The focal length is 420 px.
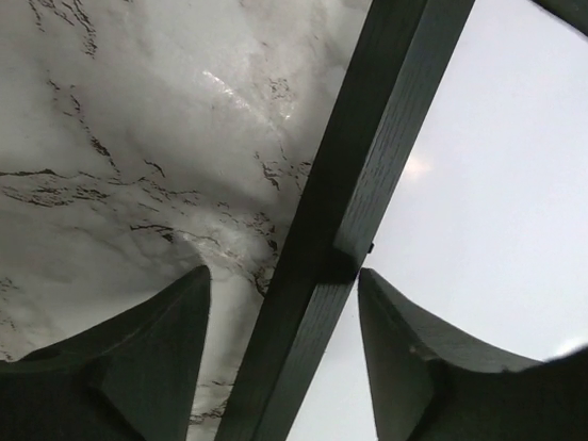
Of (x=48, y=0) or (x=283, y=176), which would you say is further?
(x=283, y=176)

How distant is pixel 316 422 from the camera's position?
0.228 m

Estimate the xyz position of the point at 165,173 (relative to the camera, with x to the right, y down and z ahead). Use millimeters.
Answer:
(-40, -15, 130)

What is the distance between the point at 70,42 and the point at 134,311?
69mm

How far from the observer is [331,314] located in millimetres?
154

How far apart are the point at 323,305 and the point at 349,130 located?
2.44 inches

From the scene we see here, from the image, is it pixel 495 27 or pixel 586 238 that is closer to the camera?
pixel 495 27

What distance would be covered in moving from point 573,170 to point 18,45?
250mm

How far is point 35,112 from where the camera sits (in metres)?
0.107

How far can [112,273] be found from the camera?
0.446 ft

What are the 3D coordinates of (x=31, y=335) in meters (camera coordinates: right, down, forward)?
(-0.083, 0.036, 0.132)

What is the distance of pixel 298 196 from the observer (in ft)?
0.515

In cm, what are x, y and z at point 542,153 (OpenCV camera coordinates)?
(12.4, -3.3, 20.5)

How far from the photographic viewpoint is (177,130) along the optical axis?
12.6 centimetres

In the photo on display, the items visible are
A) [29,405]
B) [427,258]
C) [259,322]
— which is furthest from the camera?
[427,258]

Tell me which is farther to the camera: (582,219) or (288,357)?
(582,219)

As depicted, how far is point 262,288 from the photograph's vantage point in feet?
0.552

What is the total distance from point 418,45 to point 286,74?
0.041 meters

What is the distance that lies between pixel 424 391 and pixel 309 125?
102 millimetres

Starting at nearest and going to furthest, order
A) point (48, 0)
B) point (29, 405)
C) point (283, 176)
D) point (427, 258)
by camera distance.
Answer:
point (29, 405), point (48, 0), point (283, 176), point (427, 258)

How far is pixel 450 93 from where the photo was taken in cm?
16.1

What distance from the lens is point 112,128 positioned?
0.385ft

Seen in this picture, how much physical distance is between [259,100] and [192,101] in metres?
0.021
